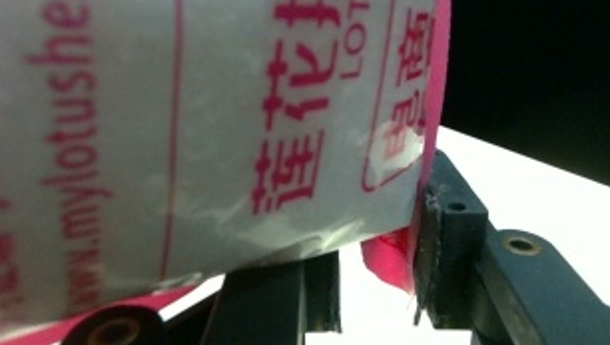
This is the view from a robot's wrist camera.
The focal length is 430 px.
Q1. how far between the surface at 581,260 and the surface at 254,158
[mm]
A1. It's about 223 millimeters.

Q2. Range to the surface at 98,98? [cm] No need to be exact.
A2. It's roughly 4 centimeters from the lens.

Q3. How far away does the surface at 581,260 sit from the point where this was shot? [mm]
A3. About 214 millimeters.

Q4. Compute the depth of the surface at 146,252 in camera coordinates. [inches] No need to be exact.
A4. I'd say 2 inches.

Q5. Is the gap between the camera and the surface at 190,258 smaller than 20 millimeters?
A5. no

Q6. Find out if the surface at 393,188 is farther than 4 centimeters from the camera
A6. yes

